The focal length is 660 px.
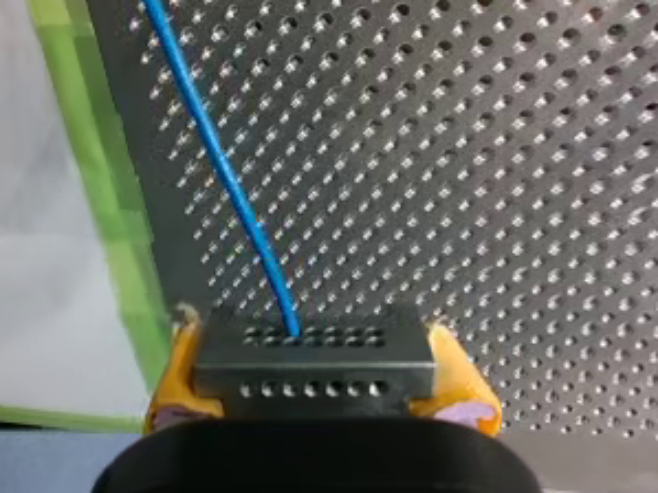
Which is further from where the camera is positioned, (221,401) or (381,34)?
(381,34)

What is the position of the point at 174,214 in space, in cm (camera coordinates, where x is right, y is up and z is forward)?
(-10.5, 2.2, 44.8)

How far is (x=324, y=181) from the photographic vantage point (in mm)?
406

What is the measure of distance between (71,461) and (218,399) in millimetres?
610

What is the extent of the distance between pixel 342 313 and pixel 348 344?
0.343 metres

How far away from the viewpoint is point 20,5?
1.286 ft

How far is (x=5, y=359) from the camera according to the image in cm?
59.8

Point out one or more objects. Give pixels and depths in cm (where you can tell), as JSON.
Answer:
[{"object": "connector", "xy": [313, 346], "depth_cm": 11.9}, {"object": "table", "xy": [546, 196], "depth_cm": 37.8}, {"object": "blue cable", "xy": [212, 150]}]

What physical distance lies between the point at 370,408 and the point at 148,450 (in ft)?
0.146

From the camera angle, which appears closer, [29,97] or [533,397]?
[29,97]

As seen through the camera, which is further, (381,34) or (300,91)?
(300,91)

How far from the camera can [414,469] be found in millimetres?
77

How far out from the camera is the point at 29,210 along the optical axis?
1.597 feet

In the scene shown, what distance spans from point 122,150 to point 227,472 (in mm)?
383

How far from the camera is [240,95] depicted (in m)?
0.387

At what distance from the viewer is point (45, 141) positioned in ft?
1.460

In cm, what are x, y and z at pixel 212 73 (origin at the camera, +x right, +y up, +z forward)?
(-6.8, 10.0, 38.4)

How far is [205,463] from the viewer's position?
79mm
